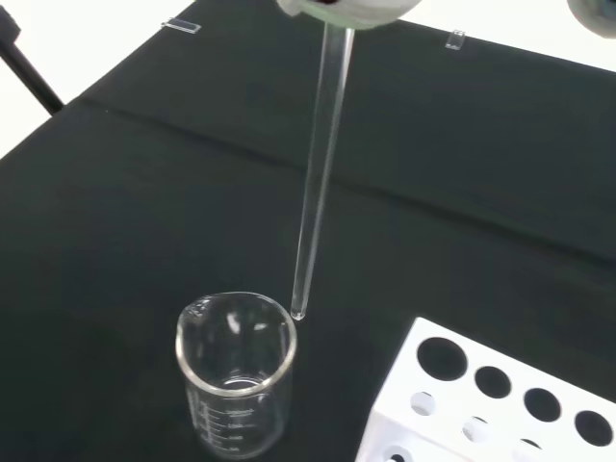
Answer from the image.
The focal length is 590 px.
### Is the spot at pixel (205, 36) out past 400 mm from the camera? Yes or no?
yes

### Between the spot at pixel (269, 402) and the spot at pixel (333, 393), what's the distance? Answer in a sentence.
Going straight from the spot at pixel (269, 402) to the spot at pixel (333, 393) covers 92 mm.

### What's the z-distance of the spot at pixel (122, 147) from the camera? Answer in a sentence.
The camera sees the spot at pixel (122, 147) at a depth of 601 mm.

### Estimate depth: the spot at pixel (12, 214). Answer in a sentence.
In this image, the depth of the spot at pixel (12, 214) is roughly 531 mm.

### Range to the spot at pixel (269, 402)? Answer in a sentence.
The z-distance from the camera to the spot at pixel (269, 402) is 348 mm.

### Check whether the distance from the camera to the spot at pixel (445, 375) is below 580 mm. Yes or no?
yes

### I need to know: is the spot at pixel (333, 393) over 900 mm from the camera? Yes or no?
no

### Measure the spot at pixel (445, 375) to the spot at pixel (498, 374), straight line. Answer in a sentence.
The real-world distance between the spot at pixel (445, 375) and the spot at pixel (498, 374) is approximately 32 mm.

